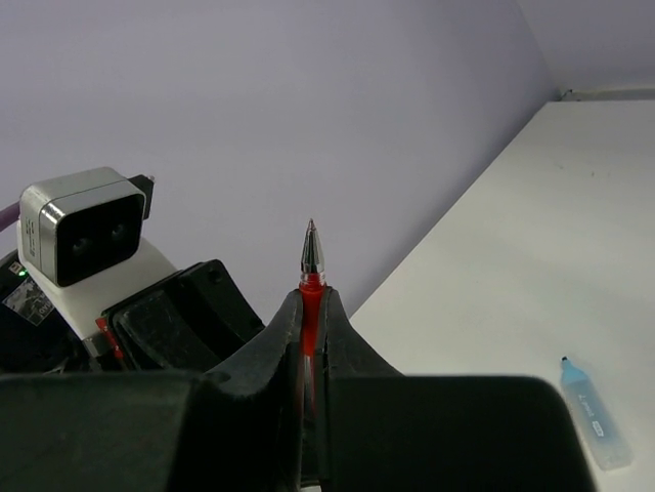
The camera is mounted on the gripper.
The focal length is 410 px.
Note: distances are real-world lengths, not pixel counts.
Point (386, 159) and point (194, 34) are 319 mm apart.
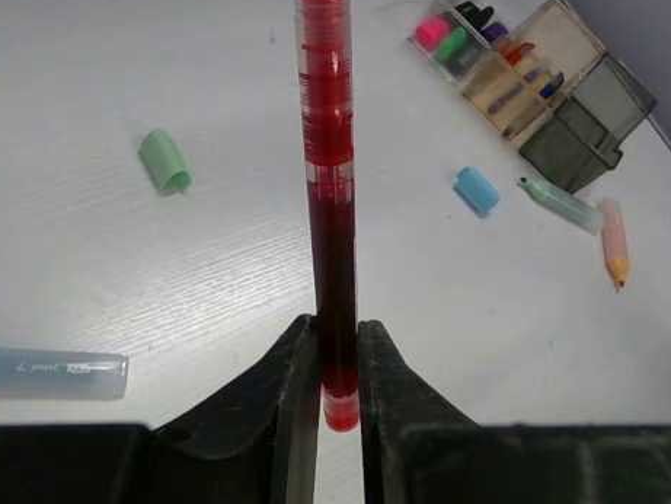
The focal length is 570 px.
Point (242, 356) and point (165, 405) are 58 mm apart.
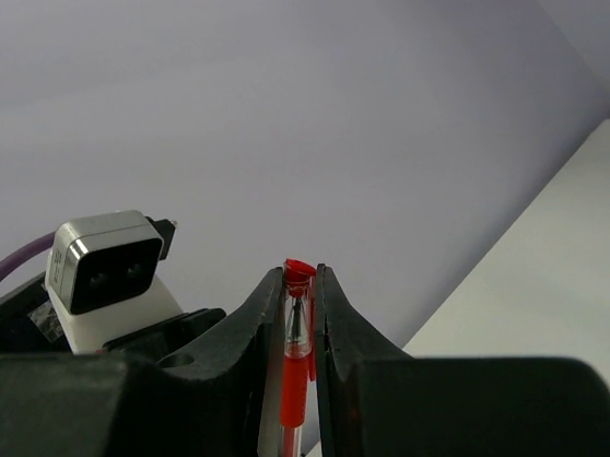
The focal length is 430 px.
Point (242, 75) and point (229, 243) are 229 mm apart.
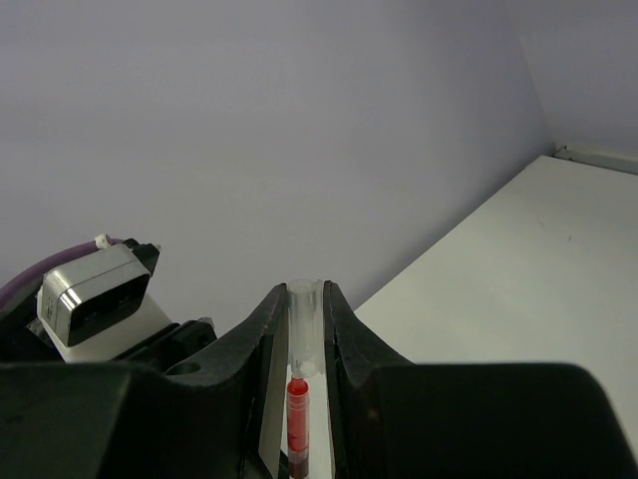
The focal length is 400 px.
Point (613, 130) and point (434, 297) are 362 mm apart.
